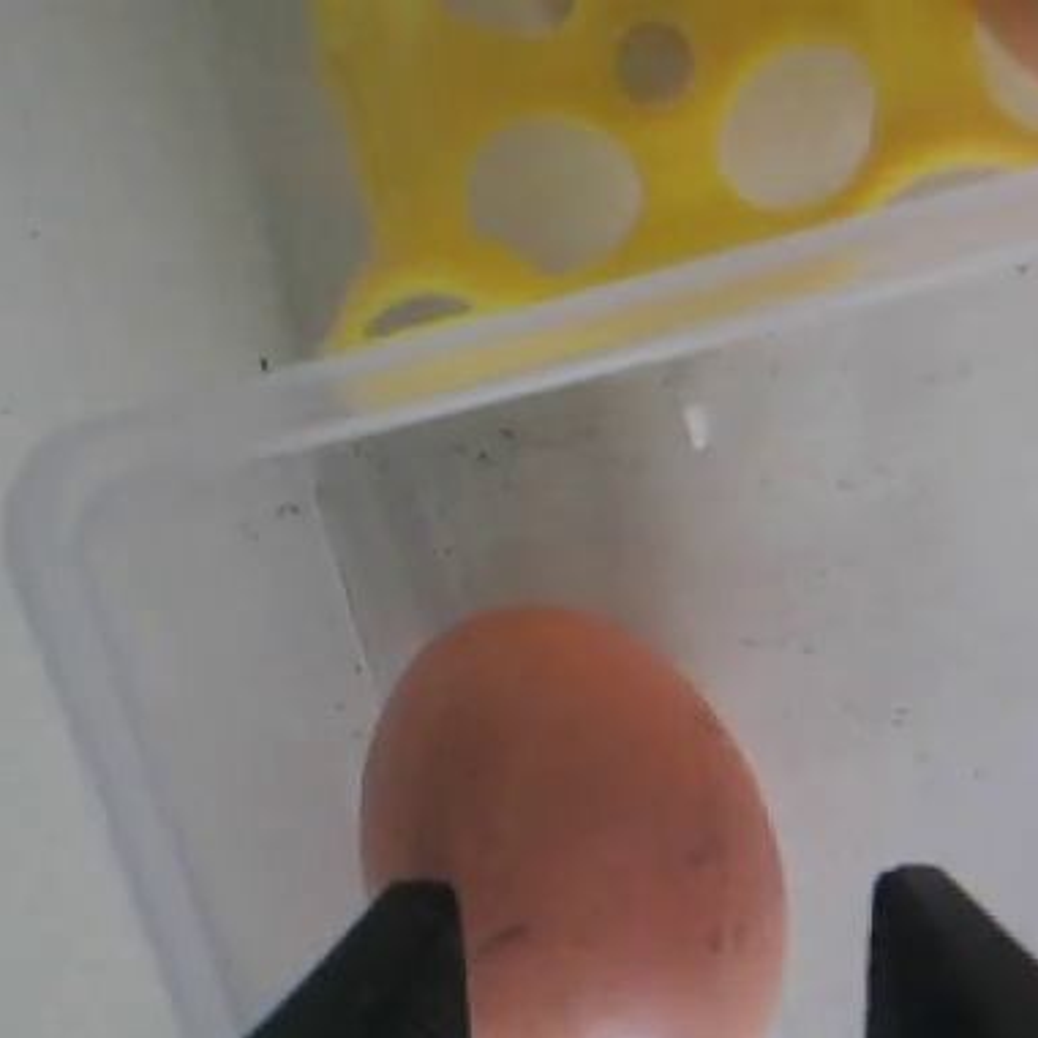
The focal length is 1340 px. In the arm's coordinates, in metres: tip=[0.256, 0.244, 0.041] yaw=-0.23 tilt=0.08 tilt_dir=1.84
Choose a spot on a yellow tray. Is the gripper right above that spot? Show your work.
Yellow tray: pixel (924, 96)
Where the gripper would land: (663, 967)
Offset right in the picture ≈ 0.020 m
Offset up in the picture ≈ 0.076 m
Picture right, in the arm's axes = (cos(yaw), sin(yaw)) = (cos(-0.23), sin(-0.23)) = (0.974, -0.228)
Picture up, in the arm's axes = (-sin(yaw), cos(yaw)) = (0.228, 0.974)
Move = offset right * picture right + offset up * picture up = 0.020 * (0.974, -0.228) + 0.076 * (0.228, 0.974) = (0.037, 0.069) m
New position = tip + move = (0.256, 0.244) + (0.037, 0.069) = (0.293, 0.313) m
Distance to move = sqrt(0.037^2 + 0.069^2) = 0.078 m
Lined up (within 0.02 m)? 0.078 >= 0.02, so no
